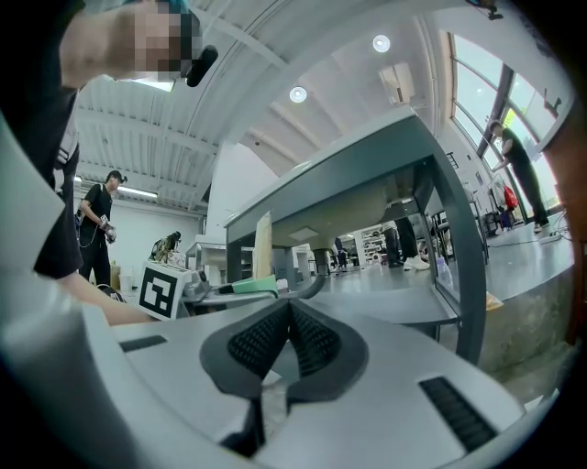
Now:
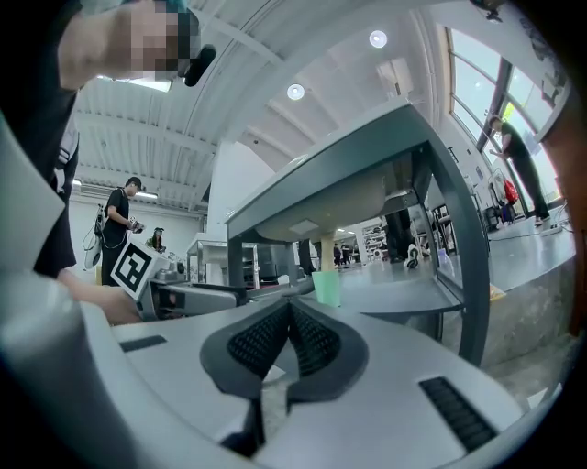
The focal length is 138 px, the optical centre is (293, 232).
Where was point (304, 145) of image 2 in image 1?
[305, 148]
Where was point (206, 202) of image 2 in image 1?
[206, 203]
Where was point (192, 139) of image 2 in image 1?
[193, 139]
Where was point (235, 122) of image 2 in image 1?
[237, 123]
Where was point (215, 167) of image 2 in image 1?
[216, 168]
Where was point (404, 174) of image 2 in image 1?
[405, 184]
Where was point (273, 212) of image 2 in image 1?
[274, 220]
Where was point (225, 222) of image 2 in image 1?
[224, 225]
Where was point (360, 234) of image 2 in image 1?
[360, 237]
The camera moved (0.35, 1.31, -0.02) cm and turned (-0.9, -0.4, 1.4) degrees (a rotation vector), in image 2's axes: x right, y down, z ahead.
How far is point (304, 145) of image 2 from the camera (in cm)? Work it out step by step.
Same point in image 1: (305, 148)
Lens distortion: too large to triangulate
Depth by eye ≈ 590.5 cm
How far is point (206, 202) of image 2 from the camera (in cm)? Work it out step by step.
Same point in image 1: (206, 203)
Lens distortion: too large to triangulate
Depth by eye ≈ 368.4 cm
